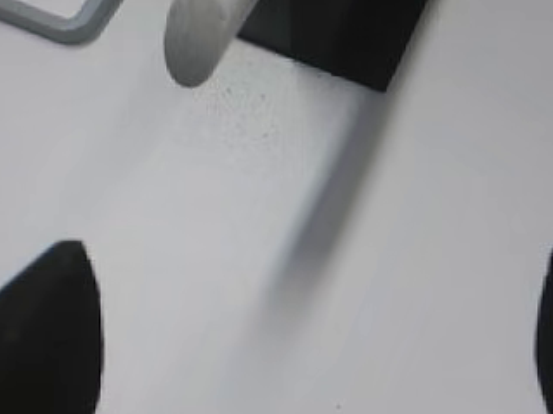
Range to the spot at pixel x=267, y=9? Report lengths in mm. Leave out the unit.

393

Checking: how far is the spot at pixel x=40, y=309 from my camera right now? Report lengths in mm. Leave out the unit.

100

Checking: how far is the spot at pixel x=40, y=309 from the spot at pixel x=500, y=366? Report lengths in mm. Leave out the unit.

264

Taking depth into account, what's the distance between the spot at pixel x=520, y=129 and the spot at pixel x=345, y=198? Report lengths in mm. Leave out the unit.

86

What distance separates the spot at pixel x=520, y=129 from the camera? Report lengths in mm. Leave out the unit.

371

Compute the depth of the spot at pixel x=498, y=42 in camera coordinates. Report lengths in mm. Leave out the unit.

389

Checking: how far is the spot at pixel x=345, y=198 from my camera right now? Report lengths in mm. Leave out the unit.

361

